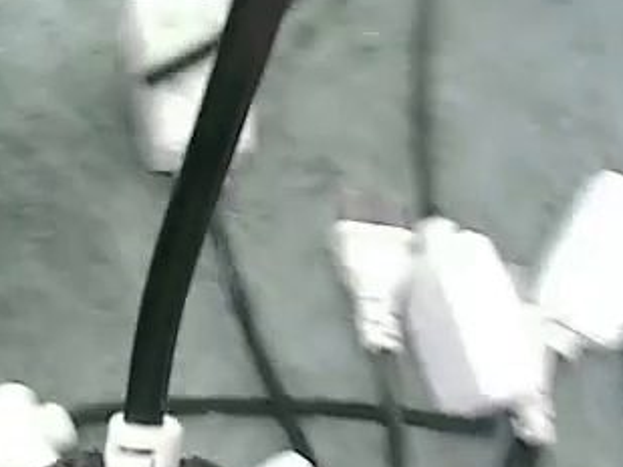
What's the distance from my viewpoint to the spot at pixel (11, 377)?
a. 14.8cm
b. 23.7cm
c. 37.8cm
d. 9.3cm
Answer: b.
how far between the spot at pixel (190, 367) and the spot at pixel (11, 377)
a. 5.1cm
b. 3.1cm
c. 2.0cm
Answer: a.
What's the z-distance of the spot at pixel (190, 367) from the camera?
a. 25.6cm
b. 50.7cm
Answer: a.
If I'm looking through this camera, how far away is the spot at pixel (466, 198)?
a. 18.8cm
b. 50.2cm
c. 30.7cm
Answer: c.
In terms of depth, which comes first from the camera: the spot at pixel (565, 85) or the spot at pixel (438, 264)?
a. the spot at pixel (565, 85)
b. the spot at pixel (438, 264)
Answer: b.
